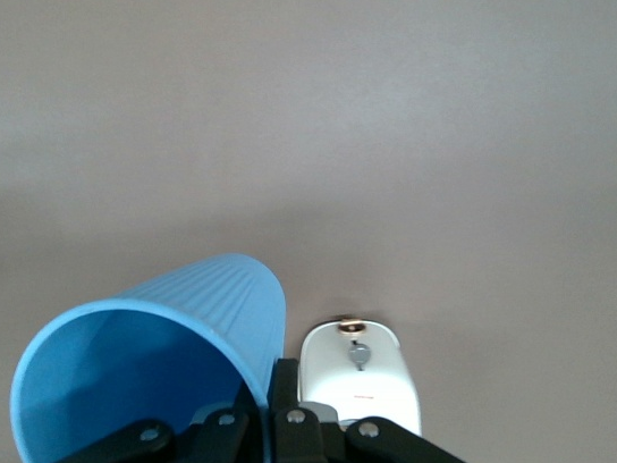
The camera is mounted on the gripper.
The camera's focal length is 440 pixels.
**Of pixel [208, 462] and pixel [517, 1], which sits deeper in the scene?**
Pixel [517, 1]

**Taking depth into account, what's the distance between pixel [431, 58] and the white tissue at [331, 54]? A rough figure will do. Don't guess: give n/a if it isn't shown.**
n/a

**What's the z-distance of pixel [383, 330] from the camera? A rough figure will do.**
60 cm

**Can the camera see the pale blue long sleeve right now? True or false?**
False

